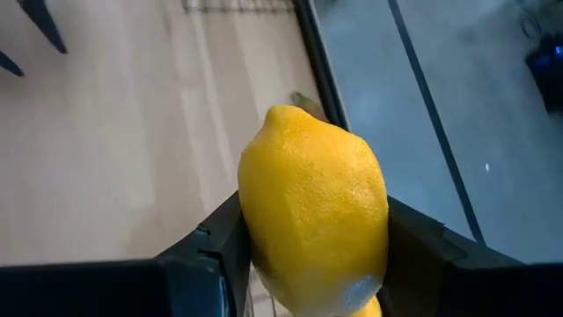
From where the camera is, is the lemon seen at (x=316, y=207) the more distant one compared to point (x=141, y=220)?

Nope.

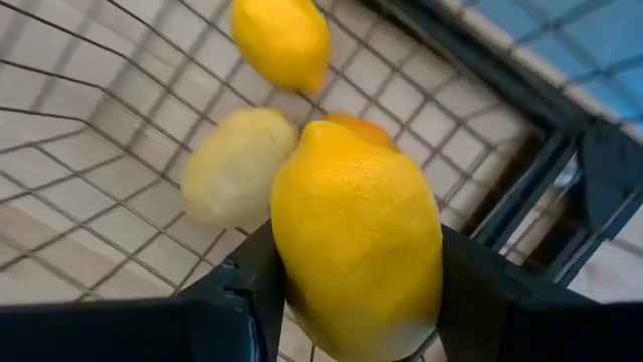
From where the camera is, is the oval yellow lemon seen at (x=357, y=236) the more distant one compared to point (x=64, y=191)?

Nope.

